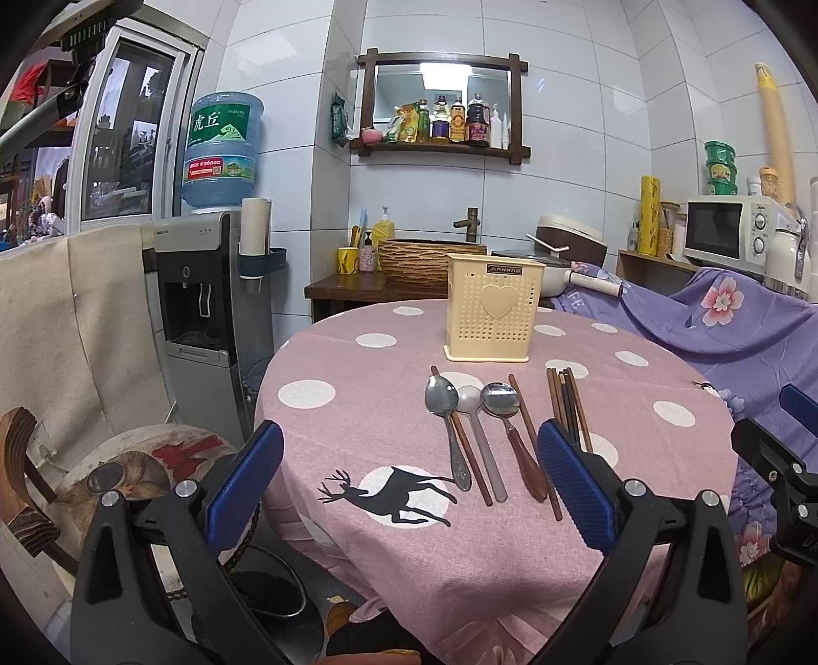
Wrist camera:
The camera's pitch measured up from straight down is 71°.
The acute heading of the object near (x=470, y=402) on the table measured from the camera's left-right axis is 88°.
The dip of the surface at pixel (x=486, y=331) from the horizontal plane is 87°.
